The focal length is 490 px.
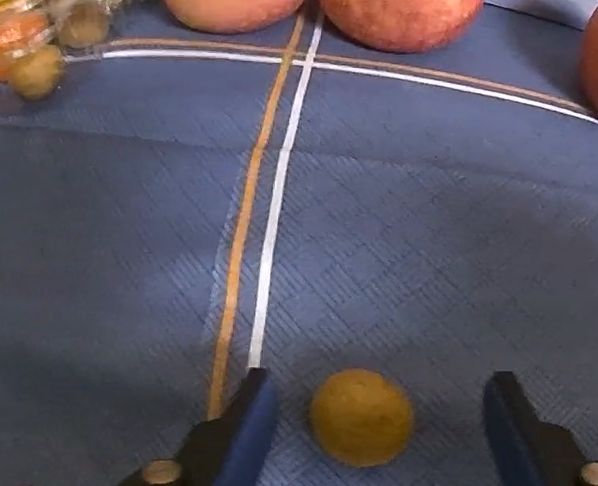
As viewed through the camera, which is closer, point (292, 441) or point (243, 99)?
point (292, 441)

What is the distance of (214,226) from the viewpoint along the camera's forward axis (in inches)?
6.23

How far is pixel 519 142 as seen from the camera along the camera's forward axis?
18.2 centimetres

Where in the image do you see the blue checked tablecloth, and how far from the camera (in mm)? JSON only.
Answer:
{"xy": [408, 209], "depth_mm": 163}

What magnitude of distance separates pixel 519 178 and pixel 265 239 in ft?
0.327

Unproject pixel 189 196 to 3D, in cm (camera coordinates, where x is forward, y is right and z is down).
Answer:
(16.4, -3.8, -1.6)

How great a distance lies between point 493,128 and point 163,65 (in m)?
0.144

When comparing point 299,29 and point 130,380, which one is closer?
point 130,380

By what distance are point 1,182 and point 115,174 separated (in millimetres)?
52

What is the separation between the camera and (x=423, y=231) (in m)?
0.159

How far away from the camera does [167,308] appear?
0.472ft

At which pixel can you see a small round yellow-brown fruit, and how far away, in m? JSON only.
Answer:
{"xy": [362, 416], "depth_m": 0.112}

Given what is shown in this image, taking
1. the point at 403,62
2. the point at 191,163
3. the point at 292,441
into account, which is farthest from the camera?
the point at 403,62

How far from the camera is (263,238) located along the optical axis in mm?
156

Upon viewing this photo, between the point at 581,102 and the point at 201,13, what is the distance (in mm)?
184

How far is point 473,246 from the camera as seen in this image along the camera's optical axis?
0.156 metres

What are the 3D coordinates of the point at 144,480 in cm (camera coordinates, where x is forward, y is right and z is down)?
(7.8, -3.0, 4.3)

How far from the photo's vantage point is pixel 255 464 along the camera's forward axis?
9.5 cm

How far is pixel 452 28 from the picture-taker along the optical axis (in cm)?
19.1
